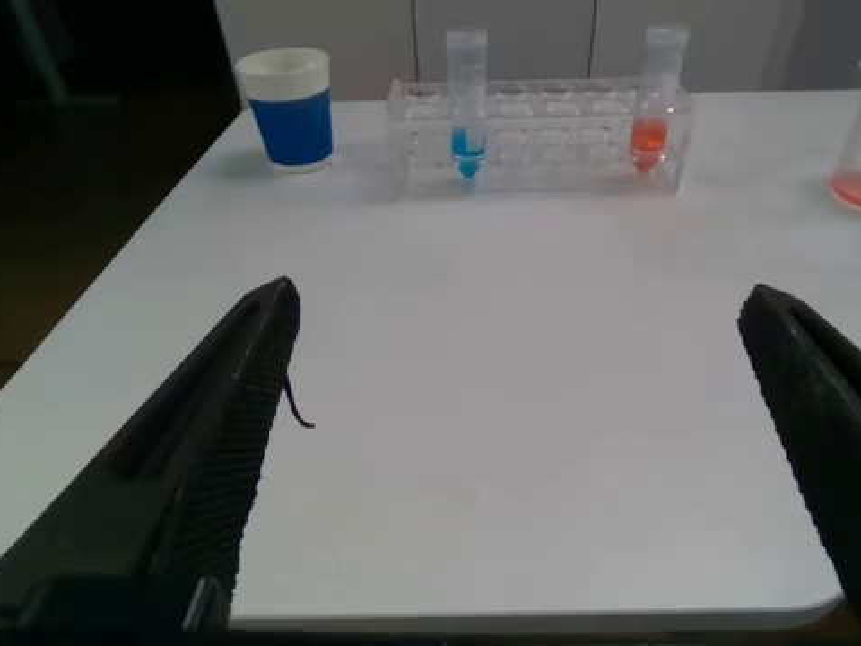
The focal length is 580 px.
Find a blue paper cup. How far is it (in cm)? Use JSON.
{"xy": [286, 79], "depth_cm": 46.8}
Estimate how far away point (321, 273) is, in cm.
40.5
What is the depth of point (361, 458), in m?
0.28
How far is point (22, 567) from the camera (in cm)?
6.2
